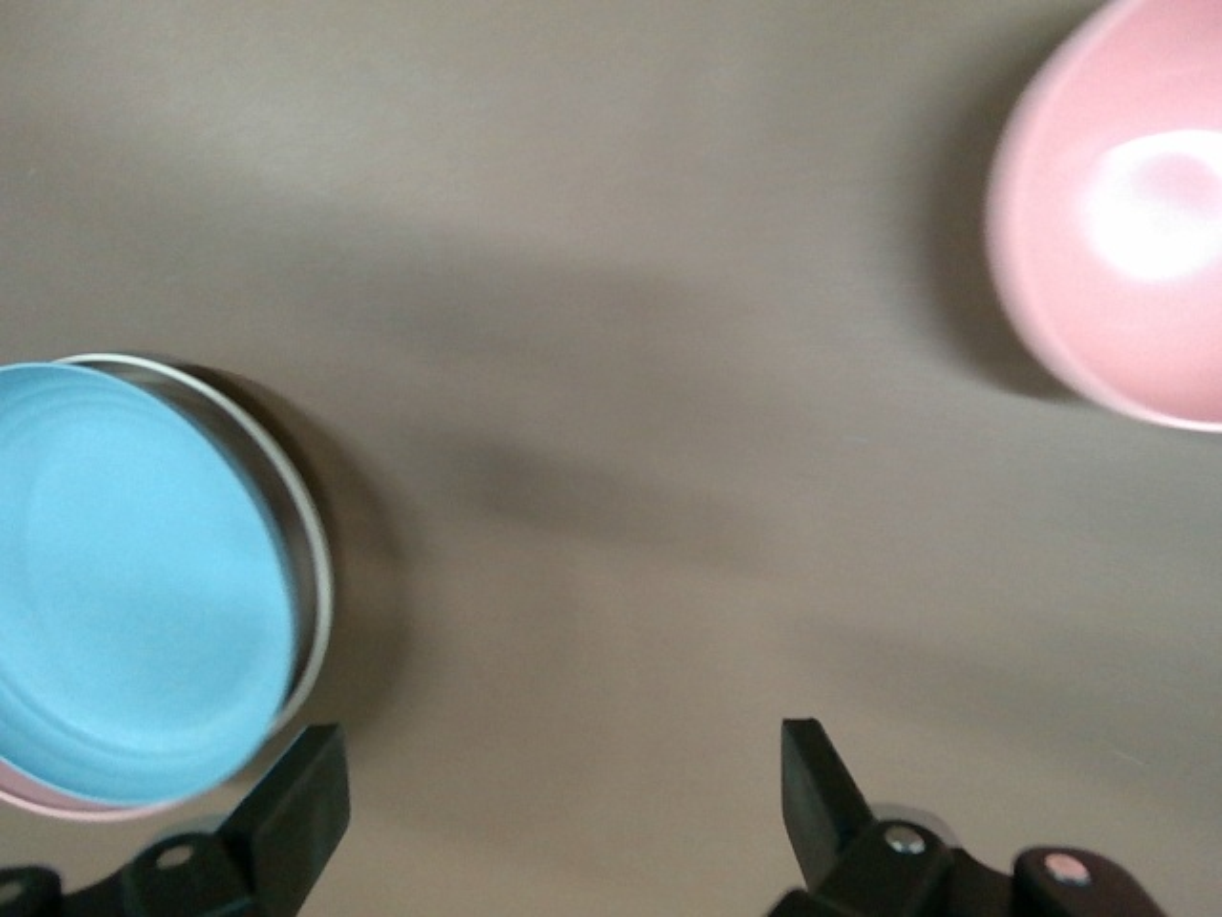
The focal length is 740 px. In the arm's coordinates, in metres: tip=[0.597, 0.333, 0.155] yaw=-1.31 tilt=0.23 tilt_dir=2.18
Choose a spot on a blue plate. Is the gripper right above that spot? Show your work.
Blue plate: at (146, 583)
Spot straight below the gripper: (666, 532)
Offset right in the image ≈ -0.236 m
Offset up in the image ≈ -0.028 m
Image right, in the arm's axes = (cos(yaw), sin(yaw)) = (cos(-1.31), sin(-1.31)) = (0.258, -0.966)
Image up, in the arm's axes = (-sin(yaw), cos(yaw)) = (0.966, 0.258)
Move = offset right · image right + offset up · image up = -0.236 · (0.258, -0.966) + (-0.028) · (0.966, 0.258) = (-0.088, 0.221) m
Target = tip + move = (0.597, 0.333) + (-0.088, 0.221) = (0.509, 0.554) m
Distance to move = √((-0.088)² + 0.221²) = 0.238 m
Lined up (within 0.02 m)? 0.238 ≥ 0.02, so no
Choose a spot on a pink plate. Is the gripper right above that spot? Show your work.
Pink plate: at (1104, 195)
Spot straight below the gripper: (666, 532)
Offset right in the image ≈ 0.150 m
Offset up in the image ≈ 0.129 m
Image right, in the arm's axes = (cos(yaw), sin(yaw)) = (cos(-1.31), sin(-1.31)) = (0.258, -0.966)
Image up, in the arm's axes = (-sin(yaw), cos(yaw)) = (0.966, 0.258)
Move = offset right · image right + offset up · image up = 0.150 · (0.258, -0.966) + 0.129 · (0.966, 0.258) = (0.163, -0.112) m
Target = tip + move = (0.597, 0.333) + (0.163, -0.112) = (0.760, 0.221) m
Distance to move = √(0.163² + (-0.112)²) = 0.198 m
Lined up (within 0.02 m)? 0.198 ≥ 0.02, so no
